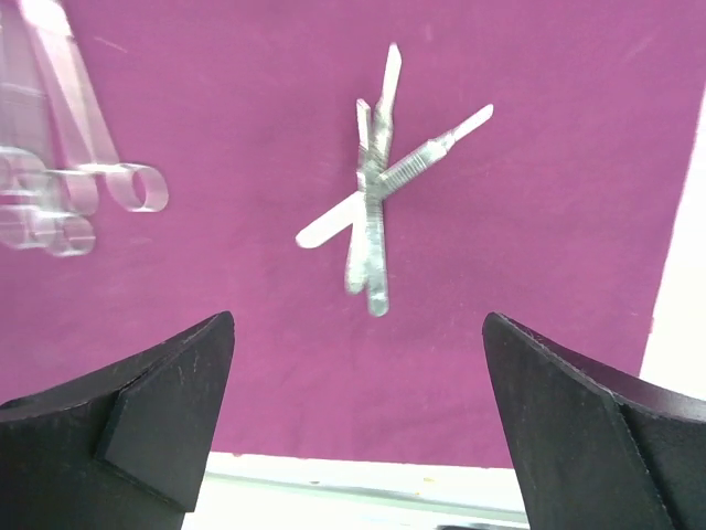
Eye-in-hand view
(1) Left or right of the gripper: the purple cloth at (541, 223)?
Solution: Right.
(2) find the forward offset of the purple cloth from the fingertips along the gripper's pointing direction
Report lengths in centimeters.
Solution: 9.8 cm.
